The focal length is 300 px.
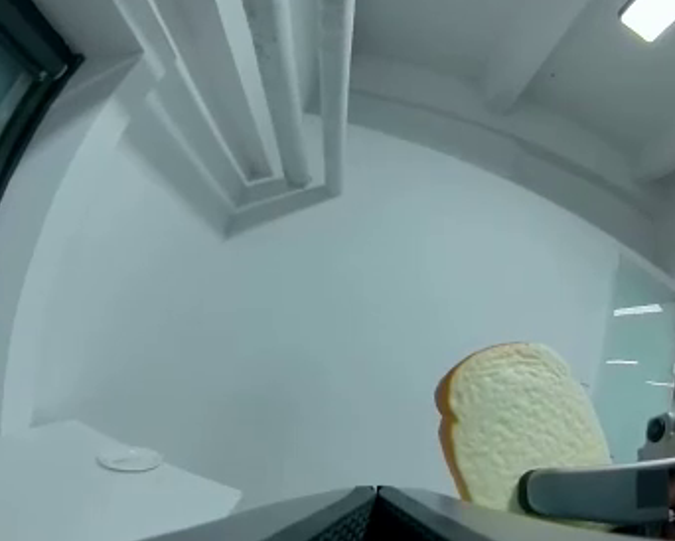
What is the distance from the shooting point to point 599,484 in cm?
8.3

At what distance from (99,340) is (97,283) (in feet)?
0.641

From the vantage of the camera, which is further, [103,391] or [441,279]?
[441,279]

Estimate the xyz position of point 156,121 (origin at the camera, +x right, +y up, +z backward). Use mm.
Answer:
(-595, 512, -913)

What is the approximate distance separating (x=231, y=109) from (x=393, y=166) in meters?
0.923

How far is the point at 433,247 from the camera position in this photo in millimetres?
1568

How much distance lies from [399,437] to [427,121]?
1.965 meters

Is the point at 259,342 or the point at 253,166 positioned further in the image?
the point at 253,166

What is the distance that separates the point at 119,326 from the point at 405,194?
1.498m

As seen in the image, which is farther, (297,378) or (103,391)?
(297,378)

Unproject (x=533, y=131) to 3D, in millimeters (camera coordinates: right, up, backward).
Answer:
(1412, 1108, -1931)

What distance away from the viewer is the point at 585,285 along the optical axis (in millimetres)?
1501

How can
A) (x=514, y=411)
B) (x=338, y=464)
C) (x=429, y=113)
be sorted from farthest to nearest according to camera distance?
(x=429, y=113)
(x=338, y=464)
(x=514, y=411)

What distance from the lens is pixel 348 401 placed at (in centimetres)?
132.7

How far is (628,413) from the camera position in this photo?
123.4 cm

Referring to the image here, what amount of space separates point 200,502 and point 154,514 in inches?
4.82

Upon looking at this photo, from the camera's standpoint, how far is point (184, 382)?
4.482 ft

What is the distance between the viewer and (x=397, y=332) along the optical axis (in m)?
1.427

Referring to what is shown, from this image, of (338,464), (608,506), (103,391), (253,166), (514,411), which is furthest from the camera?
(253,166)

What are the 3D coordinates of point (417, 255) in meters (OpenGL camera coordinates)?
(0.419, 0.086, -1.553)

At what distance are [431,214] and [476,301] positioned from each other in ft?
1.784

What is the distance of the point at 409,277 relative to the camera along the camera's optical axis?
1.516 meters

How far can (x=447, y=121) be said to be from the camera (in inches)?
76.10
